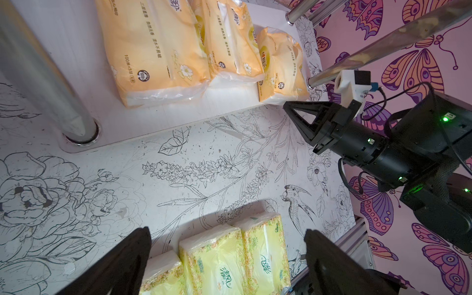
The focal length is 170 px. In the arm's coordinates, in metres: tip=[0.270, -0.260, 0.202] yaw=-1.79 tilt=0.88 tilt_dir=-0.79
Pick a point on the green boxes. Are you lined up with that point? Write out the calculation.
Green boxes: pixel (217, 263)
Where the gripper would land, going straight down: (159, 207)
Error right in the image ≈ 0.081 m
Error up in the image ≈ -0.076 m
Image right, in the arm's axes = (cos(yaw), sin(yaw)) = (cos(-1.79), sin(-1.79)) = (-0.217, -0.976)
Image up, in the arm's axes = (-sin(yaw), cos(yaw)) = (0.976, -0.217)
Move = error right × image right + error up × image up = 0.081 × (-0.217, -0.976) + (-0.076) × (0.976, -0.217) = (-0.092, -0.063) m
New position = tip + move = (0.270, -0.260) + (-0.092, -0.063) = (0.178, -0.323) m
Length of the move = √((-0.092)² + (-0.063)²) = 0.112 m
Lined up (within 0.02 m)? 0.112 ≥ 0.02, so no
